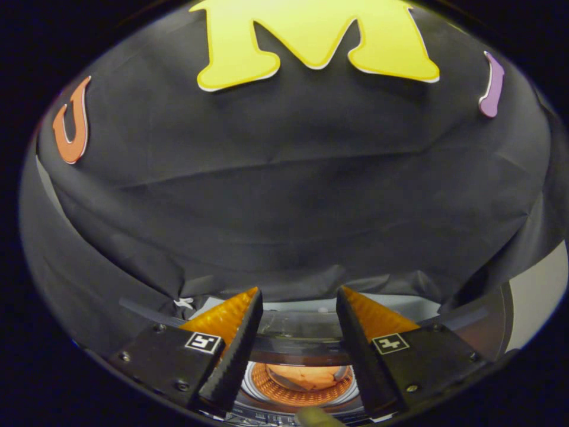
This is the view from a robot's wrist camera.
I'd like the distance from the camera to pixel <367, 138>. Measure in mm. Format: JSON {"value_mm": 286}
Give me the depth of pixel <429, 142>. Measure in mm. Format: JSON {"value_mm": 273}
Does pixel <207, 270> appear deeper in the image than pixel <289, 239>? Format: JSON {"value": true}
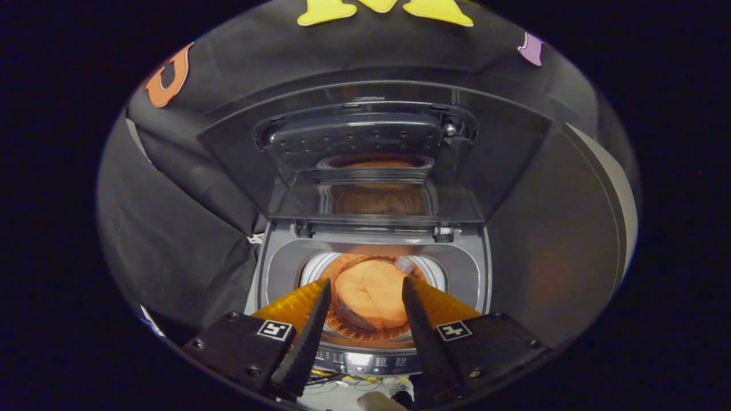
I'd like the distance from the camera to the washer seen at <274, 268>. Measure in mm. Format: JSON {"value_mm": 232}
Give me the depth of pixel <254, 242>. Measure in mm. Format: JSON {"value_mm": 1016}
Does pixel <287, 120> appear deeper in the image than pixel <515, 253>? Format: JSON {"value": false}
